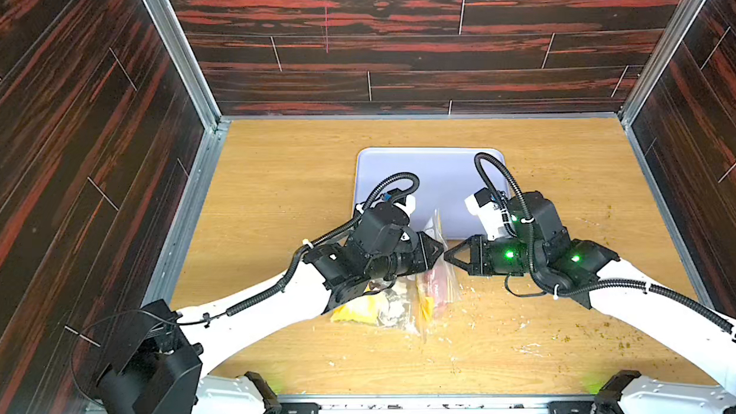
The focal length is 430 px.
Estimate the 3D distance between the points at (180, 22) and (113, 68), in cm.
23.2
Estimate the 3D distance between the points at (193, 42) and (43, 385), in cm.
75.4
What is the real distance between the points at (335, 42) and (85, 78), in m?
0.511
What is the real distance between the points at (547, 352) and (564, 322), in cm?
7.3
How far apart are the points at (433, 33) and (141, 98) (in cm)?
66.2
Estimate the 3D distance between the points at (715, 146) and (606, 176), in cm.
24.8
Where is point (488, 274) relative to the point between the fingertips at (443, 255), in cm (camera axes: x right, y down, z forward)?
6.0, 0.8, -10.0
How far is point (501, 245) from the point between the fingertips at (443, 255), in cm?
12.9
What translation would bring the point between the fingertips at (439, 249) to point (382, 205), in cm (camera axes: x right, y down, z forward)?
-9.9, -9.8, -15.6
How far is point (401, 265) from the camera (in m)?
0.691
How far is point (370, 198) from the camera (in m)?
0.616
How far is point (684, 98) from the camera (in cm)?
100.9
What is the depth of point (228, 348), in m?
0.462
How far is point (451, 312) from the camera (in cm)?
88.1
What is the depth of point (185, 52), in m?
1.056
